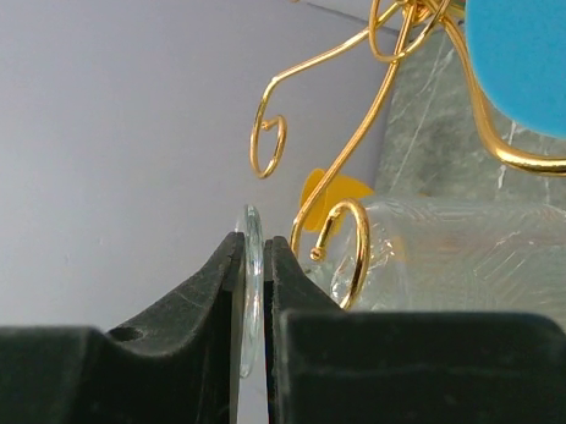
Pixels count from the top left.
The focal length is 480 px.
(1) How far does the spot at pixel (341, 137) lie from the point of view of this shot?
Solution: 81.1 centimeters
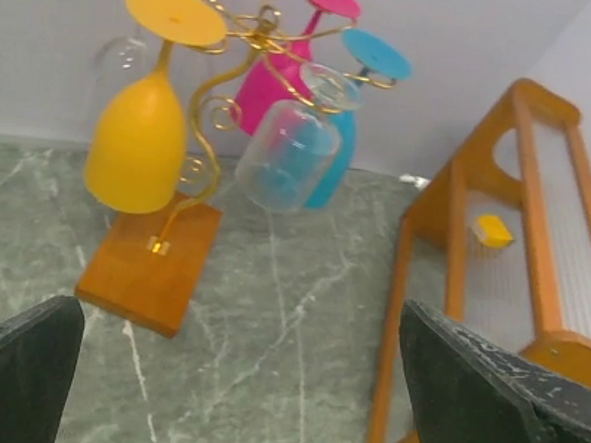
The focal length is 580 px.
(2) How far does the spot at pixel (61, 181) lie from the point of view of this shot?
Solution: 72.3 centimeters
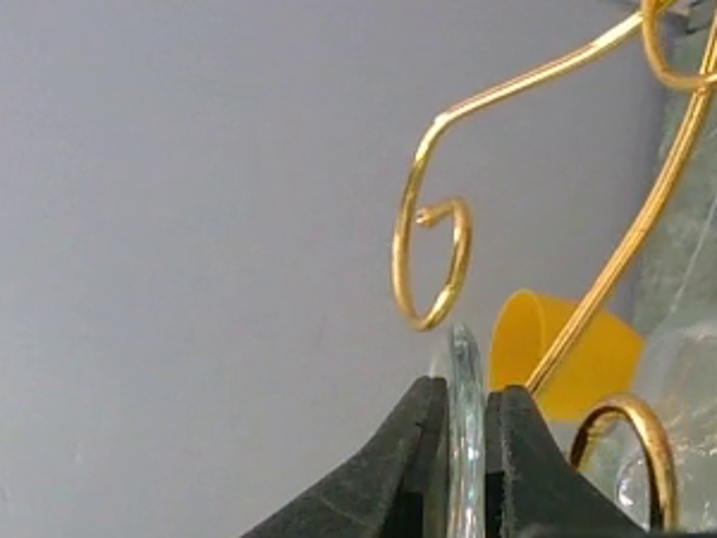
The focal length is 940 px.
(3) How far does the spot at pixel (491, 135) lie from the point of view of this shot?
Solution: 77.1 centimeters
